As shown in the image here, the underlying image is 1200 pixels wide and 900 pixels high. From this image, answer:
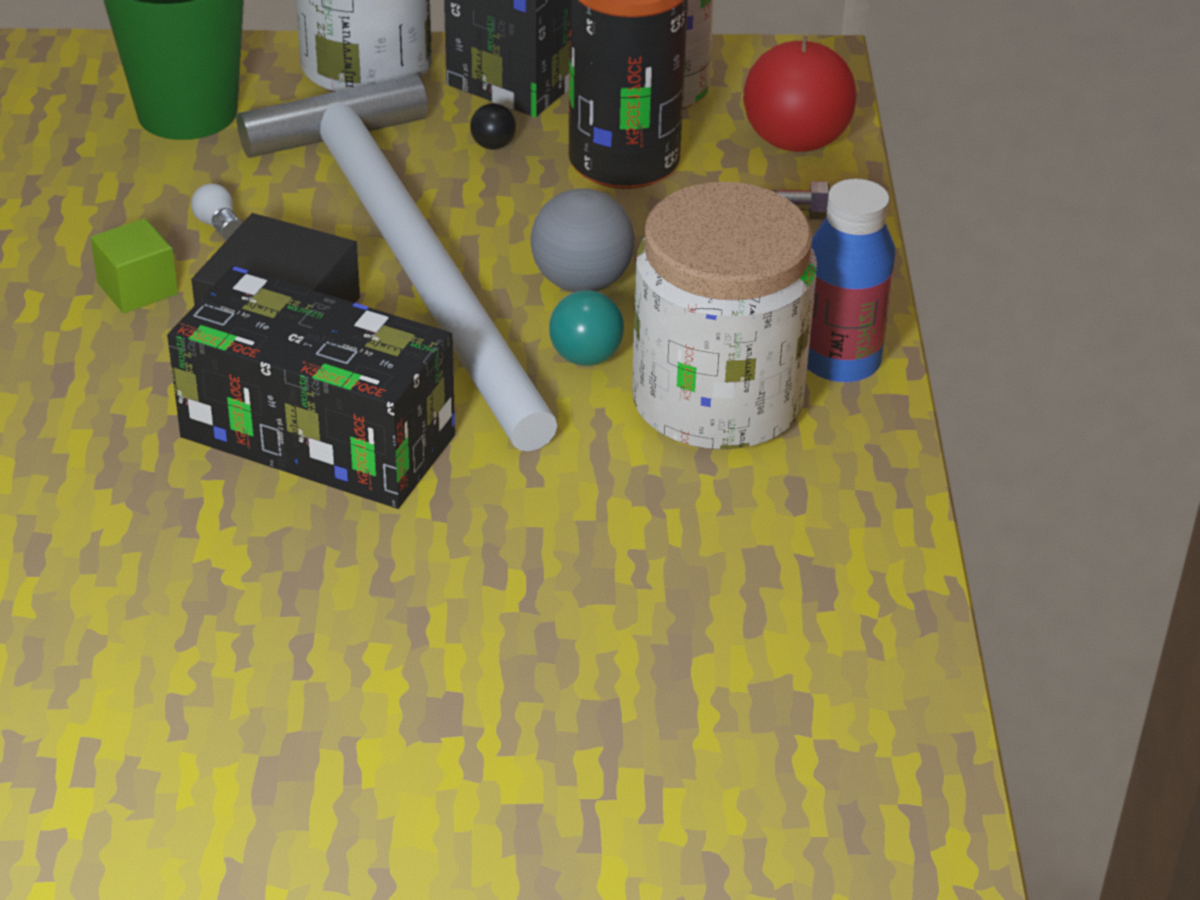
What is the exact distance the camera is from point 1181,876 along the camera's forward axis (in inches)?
72.59

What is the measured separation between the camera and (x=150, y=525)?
1.154 meters

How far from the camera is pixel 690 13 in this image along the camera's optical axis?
139.1 centimetres

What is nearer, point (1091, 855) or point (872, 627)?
point (872, 627)

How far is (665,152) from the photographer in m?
1.365

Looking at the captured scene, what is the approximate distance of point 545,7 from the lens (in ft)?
4.553

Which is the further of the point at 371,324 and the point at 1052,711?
the point at 1052,711

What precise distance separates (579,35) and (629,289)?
14.6 centimetres

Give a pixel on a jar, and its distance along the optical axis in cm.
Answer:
[723, 315], 114.0 cm

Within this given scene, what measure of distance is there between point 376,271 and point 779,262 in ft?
0.892

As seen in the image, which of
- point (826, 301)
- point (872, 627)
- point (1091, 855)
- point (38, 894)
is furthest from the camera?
point (1091, 855)

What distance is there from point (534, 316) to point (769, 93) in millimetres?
208

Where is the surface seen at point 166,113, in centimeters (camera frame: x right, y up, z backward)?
(-25.4, 19.8, -139.0)

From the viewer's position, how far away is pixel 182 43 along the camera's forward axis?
1351mm

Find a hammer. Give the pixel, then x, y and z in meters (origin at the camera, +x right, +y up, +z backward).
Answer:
(407, 232), at (-0.106, 0.119, -1.298)

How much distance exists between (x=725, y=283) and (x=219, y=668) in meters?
0.299

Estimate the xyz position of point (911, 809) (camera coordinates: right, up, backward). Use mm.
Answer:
(135, -156, -1028)

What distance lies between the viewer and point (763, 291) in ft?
3.734

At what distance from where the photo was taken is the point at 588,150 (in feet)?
4.468
